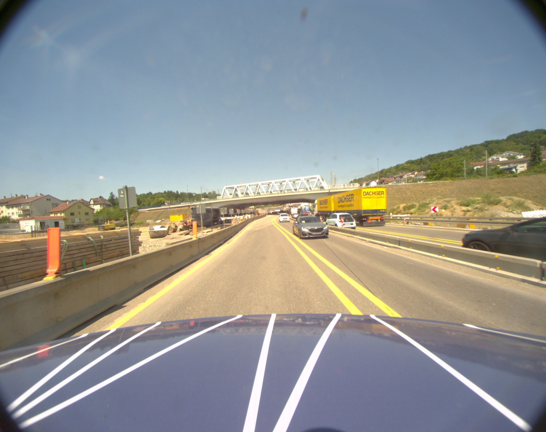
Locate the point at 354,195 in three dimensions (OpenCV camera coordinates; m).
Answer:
(8.61, -2.41, 20.48)

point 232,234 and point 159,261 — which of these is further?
point 232,234

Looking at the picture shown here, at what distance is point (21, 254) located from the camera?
4812mm

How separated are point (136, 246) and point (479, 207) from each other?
39557 millimetres

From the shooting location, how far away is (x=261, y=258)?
7655 millimetres

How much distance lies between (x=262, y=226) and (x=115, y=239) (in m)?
18.8

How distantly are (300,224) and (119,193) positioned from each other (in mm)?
10788

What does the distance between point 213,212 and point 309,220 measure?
15694 millimetres

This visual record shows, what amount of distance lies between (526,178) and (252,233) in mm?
61580

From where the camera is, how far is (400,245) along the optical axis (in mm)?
7633

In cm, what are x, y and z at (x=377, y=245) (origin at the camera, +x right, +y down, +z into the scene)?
(485, 127, 903)

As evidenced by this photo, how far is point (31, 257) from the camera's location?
16.2 feet

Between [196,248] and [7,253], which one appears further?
[196,248]

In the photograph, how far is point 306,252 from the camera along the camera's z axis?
27.3ft

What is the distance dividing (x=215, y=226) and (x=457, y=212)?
3420 centimetres

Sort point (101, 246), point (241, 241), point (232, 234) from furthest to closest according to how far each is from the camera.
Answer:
1. point (232, 234)
2. point (241, 241)
3. point (101, 246)

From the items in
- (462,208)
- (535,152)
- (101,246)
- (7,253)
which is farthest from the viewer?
(535,152)

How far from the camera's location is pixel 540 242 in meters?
4.13

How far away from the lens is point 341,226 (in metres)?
15.6

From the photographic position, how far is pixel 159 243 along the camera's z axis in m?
17.0

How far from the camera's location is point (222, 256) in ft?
28.0

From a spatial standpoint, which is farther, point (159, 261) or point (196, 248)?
point (196, 248)

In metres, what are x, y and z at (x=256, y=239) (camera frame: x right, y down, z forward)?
(-1.35, 1.57, 14.35)
